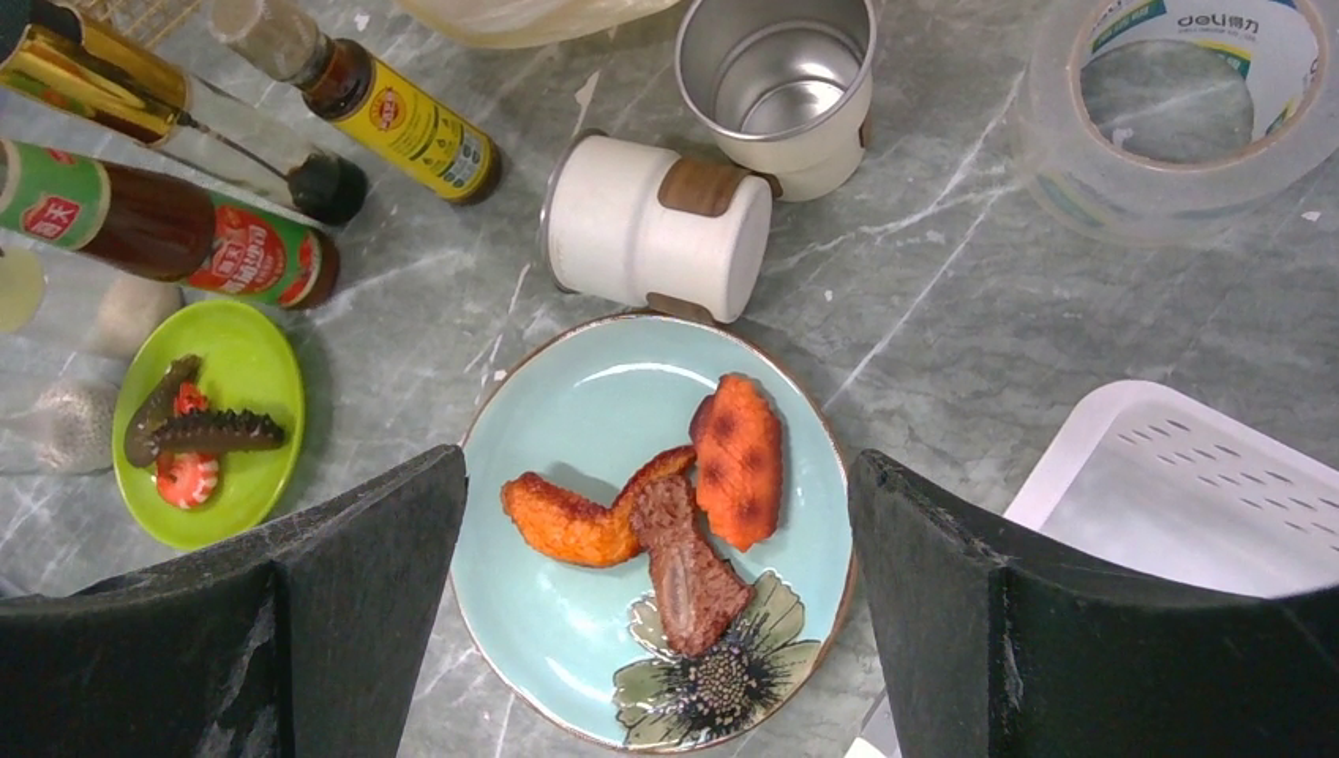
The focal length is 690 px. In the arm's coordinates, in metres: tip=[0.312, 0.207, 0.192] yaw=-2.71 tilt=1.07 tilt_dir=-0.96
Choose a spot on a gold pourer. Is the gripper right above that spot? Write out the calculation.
Gold pourer: pixel (71, 63)
Where the gripper would land: (791, 477)
Offset right in the image ~ -0.257 m
Offset up in the image ~ 0.162 m
Image right, in the arm's axes = (cos(yaw), sin(yaw)) = (cos(-2.71), sin(-2.71)) = (-0.908, -0.418)
Image up, in the arm's axes = (-sin(yaw), cos(yaw)) = (0.418, -0.908)
Move = offset right * image right + offset up * image up = -0.257 * (-0.908, -0.418) + 0.162 * (0.418, -0.908) = (0.301, -0.040) m
New position = tip + move = (0.312, 0.207) + (0.301, -0.040) = (0.613, 0.167) m
Distance to move = sqrt(0.301**2 + (-0.040)**2) = 0.304 m
Lined up (within 0.02 m)? 0.304 >= 0.02, so no
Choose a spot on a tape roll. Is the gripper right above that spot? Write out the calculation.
Tape roll: pixel (1128, 198)
Where the gripper would land: (791, 477)
Offset right in the image ~ 0.135 m
Offset up in the image ~ 0.102 m
Image right, in the arm's axes = (cos(yaw), sin(yaw)) = (cos(-2.71), sin(-2.71)) = (-0.908, -0.418)
Image up, in the arm's axes = (-sin(yaw), cos(yaw)) = (0.418, -0.908)
Move = offset right * image right + offset up * image up = 0.135 * (-0.908, -0.418) + 0.102 * (0.418, -0.908) = (-0.080, -0.149) m
New position = tip + move = (0.312, 0.207) + (-0.080, -0.149) = (0.232, 0.058) m
Distance to move = sqrt((-0.080)**2 + (-0.149)**2) = 0.169 m
Lined up (within 0.02 m)? 0.169 >= 0.02, so no
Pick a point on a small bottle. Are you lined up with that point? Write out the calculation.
Small bottle: pixel (360, 95)
Where the gripper would land: (791, 477)
Offset right in the image ~ -0.165 m
Offset up in the image ~ 0.163 m
Image right, in the arm's axes = (cos(yaw), sin(yaw)) = (cos(-2.71), sin(-2.71)) = (-0.908, -0.418)
Image up, in the arm's axes = (-sin(yaw), cos(yaw)) = (0.418, -0.908)
Move = offset right * image right + offset up * image up = -0.165 * (-0.908, -0.418) + 0.163 * (0.418, -0.908) = (0.218, -0.079) m
New position = tip + move = (0.312, 0.207) + (0.218, -0.079) = (0.530, 0.128) m
Distance to move = sqrt(0.218**2 + (-0.079)**2) = 0.232 m
Lined up (within 0.02 m)? 0.232 >= 0.02, so no
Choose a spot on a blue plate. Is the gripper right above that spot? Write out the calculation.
Blue plate: pixel (592, 406)
Where the gripper would land: (791, 477)
Offset right in the image ~ -0.098 m
Offset up in the image ~ 0.035 m
Image right, in the arm's axes = (cos(yaw), sin(yaw)) = (cos(-2.71), sin(-2.71)) = (-0.908, -0.418)
Image up, in the arm's axes = (-sin(yaw), cos(yaw)) = (0.418, -0.908)
Move = offset right * image right + offset up * image up = -0.098 * (-0.908, -0.418) + 0.035 * (0.418, -0.908) = (0.104, 0.009) m
New position = tip + move = (0.312, 0.207) + (0.104, 0.009) = (0.416, 0.216) m
Distance to move = sqrt(0.104**2 + 0.009**2) = 0.104 m
Lined up (within 0.02 m)? 0.104 >= 0.02, so no
